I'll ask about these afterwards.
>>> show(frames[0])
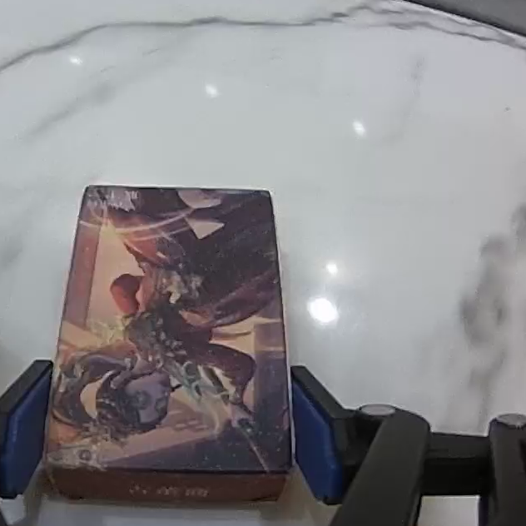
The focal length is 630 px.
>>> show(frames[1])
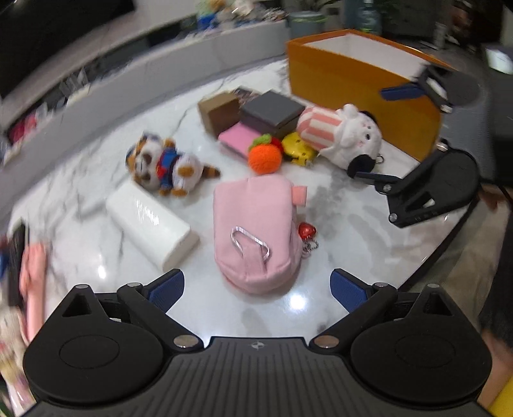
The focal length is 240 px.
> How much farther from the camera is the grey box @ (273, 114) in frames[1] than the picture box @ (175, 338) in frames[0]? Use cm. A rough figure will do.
19 centimeters
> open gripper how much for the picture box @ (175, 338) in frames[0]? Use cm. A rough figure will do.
approximately 5 centimeters
